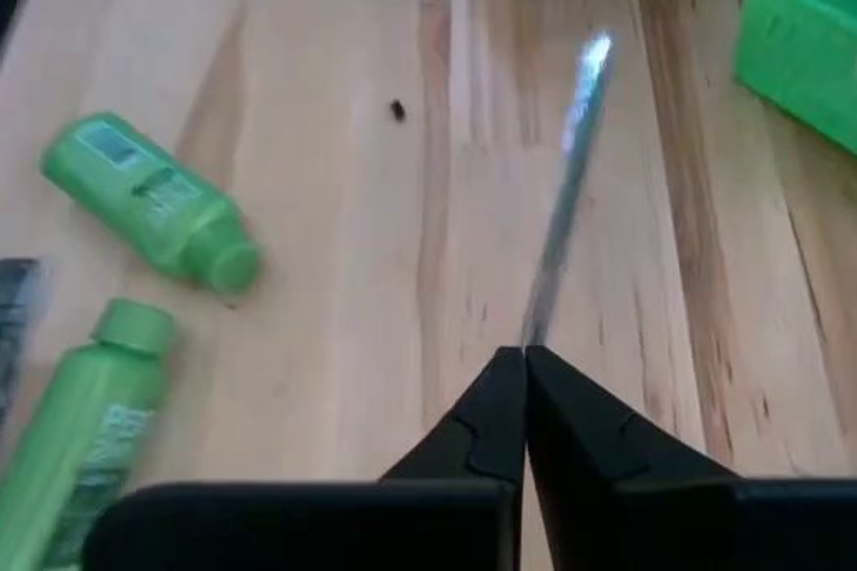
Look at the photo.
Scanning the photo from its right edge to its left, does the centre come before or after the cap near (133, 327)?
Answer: before
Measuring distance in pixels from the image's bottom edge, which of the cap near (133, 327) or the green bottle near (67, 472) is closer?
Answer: the green bottle
